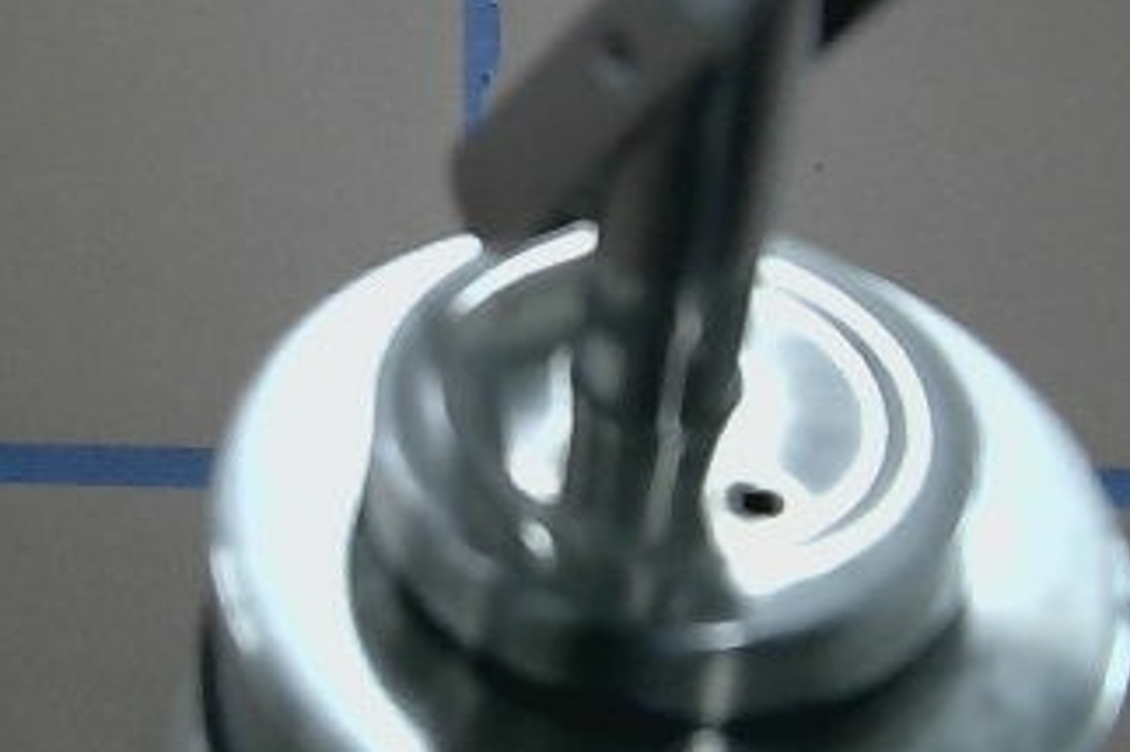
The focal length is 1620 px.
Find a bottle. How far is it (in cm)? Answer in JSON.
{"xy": [673, 617], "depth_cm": 7.7}
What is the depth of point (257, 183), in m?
0.376
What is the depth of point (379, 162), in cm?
38.3
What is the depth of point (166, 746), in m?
0.264
